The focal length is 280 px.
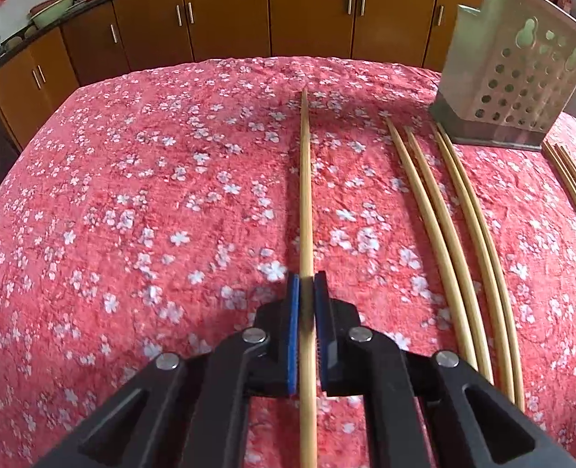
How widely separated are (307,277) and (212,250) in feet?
0.171

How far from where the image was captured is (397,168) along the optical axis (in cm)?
17.6

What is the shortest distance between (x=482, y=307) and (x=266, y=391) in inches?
4.75

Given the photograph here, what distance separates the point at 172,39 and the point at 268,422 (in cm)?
145.5

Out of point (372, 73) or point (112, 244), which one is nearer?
point (112, 244)

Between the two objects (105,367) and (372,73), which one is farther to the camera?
(372,73)

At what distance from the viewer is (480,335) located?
107mm

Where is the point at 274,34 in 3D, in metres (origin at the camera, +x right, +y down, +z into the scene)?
(-0.077, -0.895, 1.034)

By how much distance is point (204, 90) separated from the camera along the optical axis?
241 millimetres

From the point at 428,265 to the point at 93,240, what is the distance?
200 millimetres

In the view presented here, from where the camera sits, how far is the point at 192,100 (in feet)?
0.756

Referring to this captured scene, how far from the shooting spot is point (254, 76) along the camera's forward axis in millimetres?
251

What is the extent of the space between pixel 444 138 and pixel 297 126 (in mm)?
118

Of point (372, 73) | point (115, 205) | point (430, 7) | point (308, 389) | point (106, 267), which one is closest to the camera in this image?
point (308, 389)

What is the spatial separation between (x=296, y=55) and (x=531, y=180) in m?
1.258

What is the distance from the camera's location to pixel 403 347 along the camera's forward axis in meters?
0.113

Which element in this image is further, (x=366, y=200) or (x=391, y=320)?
(x=366, y=200)

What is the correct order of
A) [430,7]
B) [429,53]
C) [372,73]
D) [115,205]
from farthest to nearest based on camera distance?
1. [429,53]
2. [430,7]
3. [372,73]
4. [115,205]

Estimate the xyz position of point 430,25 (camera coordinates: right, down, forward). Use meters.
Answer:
(0.658, -0.969, 0.917)

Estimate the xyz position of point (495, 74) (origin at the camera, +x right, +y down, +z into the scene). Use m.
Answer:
(0.146, -0.111, 0.134)

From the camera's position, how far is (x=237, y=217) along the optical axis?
15.6cm

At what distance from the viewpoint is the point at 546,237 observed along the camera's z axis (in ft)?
0.449

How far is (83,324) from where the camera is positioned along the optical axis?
4.72 inches
